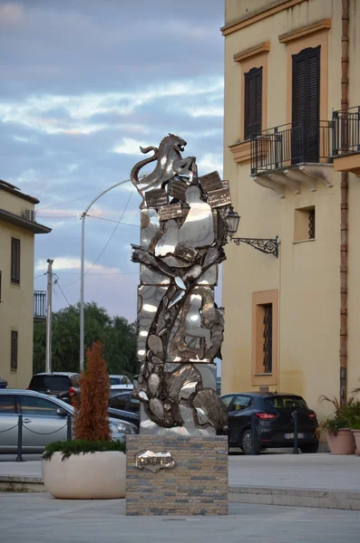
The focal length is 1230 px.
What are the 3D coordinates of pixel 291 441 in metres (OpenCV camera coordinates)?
(2.50, 3.81, 27.66)

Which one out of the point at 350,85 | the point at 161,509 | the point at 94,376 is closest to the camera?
the point at 161,509

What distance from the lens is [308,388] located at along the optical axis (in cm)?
2972

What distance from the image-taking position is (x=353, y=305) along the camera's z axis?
28234mm

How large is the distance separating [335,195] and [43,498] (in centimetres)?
1432

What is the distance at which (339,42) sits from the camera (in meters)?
29.1

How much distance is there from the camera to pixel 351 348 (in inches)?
1111

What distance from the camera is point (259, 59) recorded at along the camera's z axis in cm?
3222

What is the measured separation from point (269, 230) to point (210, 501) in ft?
61.3

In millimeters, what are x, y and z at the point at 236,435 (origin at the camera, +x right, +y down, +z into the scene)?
(1279, 3745, 28094)

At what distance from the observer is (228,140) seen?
33.4 m

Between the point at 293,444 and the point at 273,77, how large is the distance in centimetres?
973

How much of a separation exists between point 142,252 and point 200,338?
1167mm

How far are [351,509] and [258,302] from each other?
17388mm

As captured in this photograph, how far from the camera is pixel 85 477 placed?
15.9 metres

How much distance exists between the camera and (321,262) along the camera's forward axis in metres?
29.4

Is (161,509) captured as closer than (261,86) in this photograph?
Yes

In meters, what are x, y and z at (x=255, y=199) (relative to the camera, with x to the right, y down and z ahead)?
(1.95, -1.87, 32.03)

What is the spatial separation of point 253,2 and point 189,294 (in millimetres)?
20451

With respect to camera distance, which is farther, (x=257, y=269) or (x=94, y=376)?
(x=257, y=269)

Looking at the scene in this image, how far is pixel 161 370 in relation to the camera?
44.3 ft

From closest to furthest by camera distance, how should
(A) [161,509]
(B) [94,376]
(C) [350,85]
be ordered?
(A) [161,509] → (B) [94,376] → (C) [350,85]
